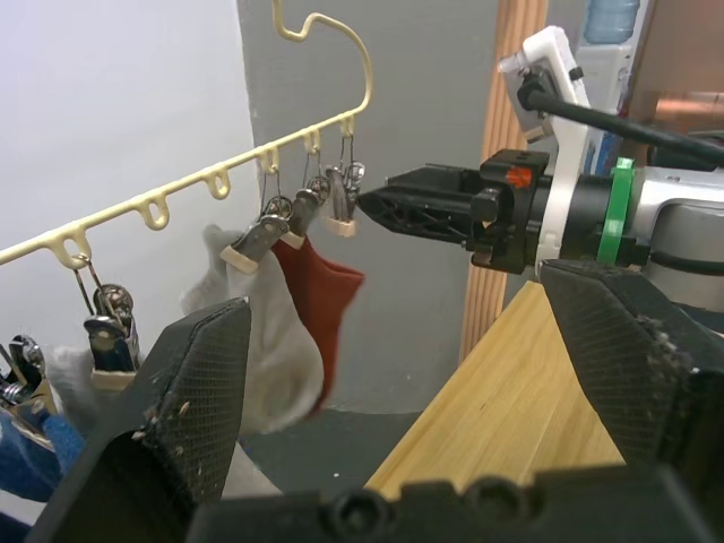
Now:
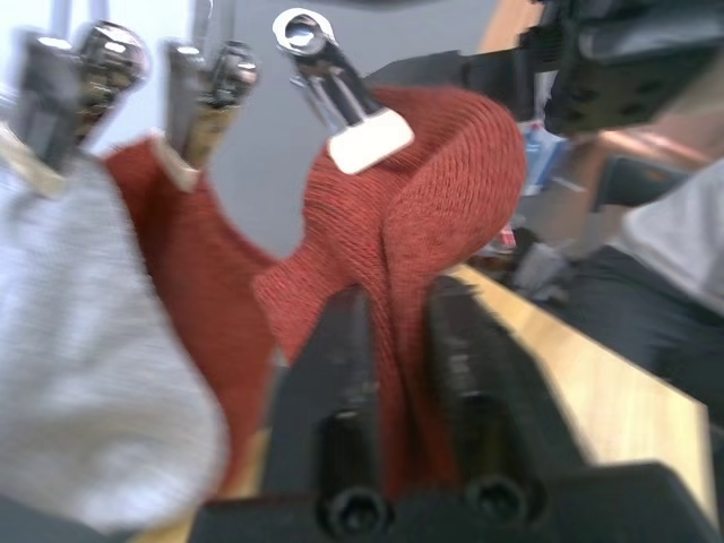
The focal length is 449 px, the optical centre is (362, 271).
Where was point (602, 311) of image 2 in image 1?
hidden
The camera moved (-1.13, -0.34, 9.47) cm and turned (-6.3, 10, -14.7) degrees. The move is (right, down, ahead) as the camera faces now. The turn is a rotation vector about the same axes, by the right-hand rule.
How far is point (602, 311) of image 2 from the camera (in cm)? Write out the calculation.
Same point in image 1: hidden, so can't triangulate
Depth ≈ 86.6 cm
